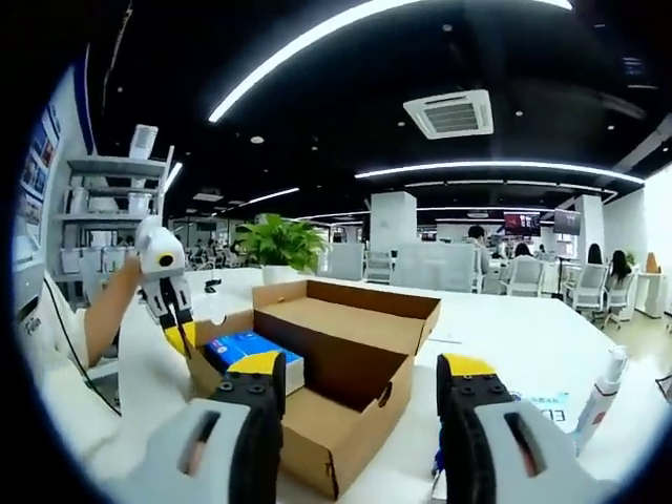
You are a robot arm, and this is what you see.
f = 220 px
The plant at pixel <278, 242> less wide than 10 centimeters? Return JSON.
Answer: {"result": false}
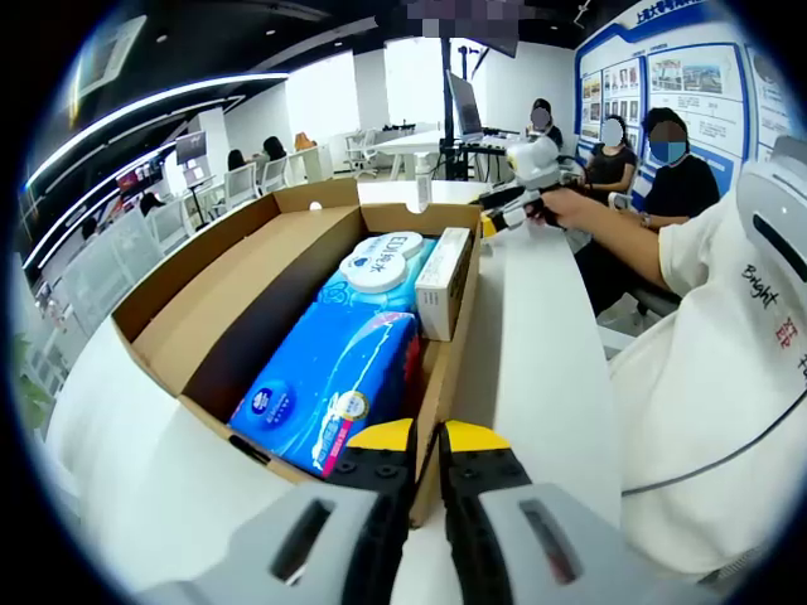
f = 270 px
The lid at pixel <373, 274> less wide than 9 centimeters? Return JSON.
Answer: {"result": true}
